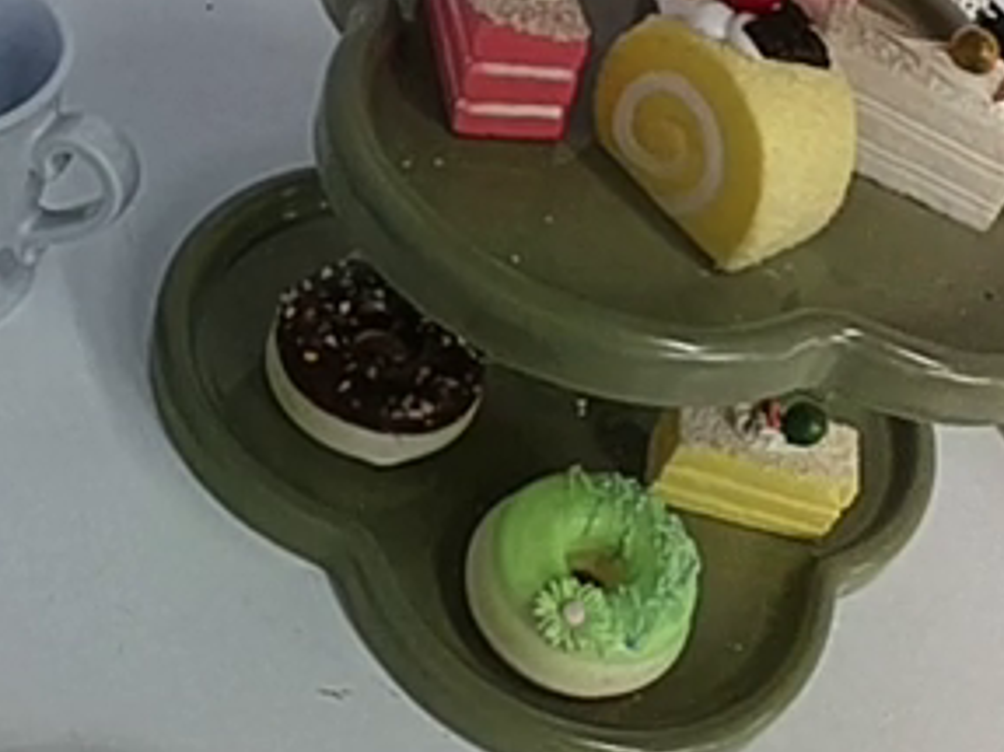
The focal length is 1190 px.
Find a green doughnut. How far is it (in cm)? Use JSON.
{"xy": [578, 564], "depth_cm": 33.7}
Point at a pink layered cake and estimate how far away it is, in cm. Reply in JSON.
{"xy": [508, 29], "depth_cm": 25.7}
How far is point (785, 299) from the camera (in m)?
0.254
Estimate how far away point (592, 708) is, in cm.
31.9
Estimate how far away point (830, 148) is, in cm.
24.3
